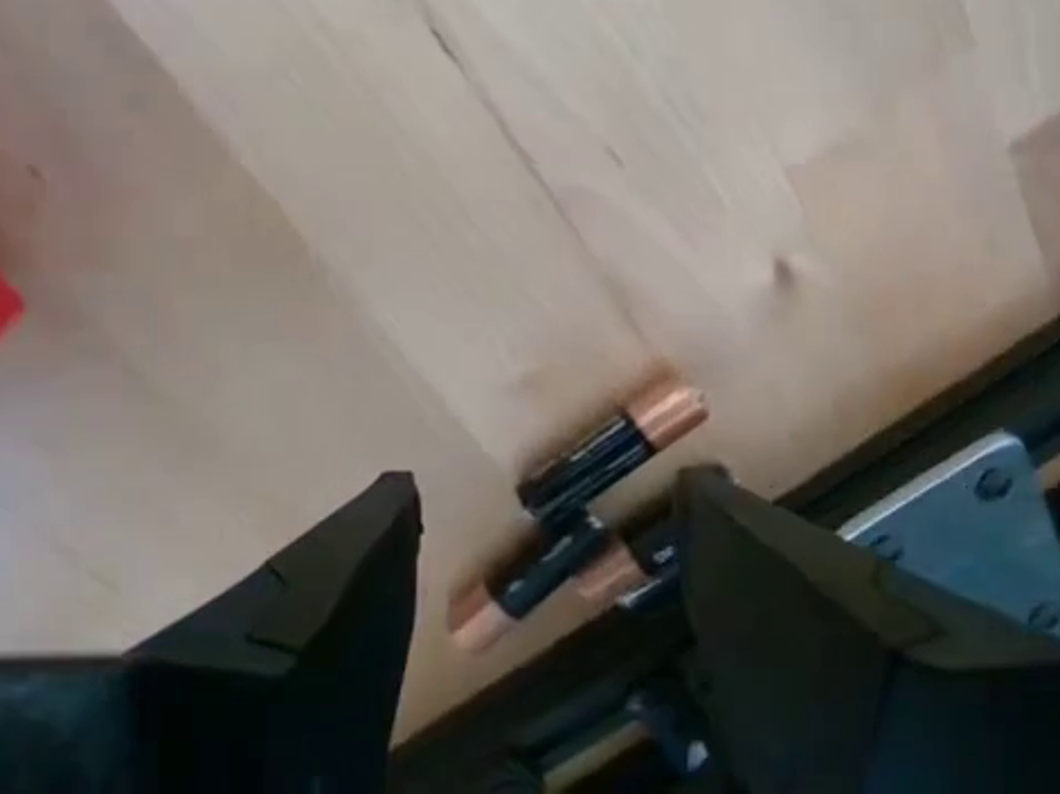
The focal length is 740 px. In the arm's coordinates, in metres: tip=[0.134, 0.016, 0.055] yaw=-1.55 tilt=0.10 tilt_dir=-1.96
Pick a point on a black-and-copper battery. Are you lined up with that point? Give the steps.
Black-and-copper battery: at (665, 412)
Going straight down, the gripper lands at: (497, 355)
Gap right in the picture ≈ 0.041 m
Gap up in the picture ≈ -0.015 m
Picture right, in the arm's axes = (cos(yaw), sin(yaw)) = (cos(-1.55), sin(-1.55)) = (0.021, -1.000)
Picture up, in the arm's axes = (-sin(yaw), cos(yaw)) = (1.000, 0.021)
Move = gap right * picture right + gap up * picture up = 0.041 * (0.021, -1.000) + (-0.015) * (1.000, 0.021) = (-0.014, -0.041) m
Target = tip + move = (0.134, 0.016) + (-0.014, -0.041) = (0.120, -0.025) m
Length of the move = sqrt((-0.014)^2 + (-0.041)^2) = 0.043 m
Lined up (within 0.02 m)? 0.043 >= 0.02, so no
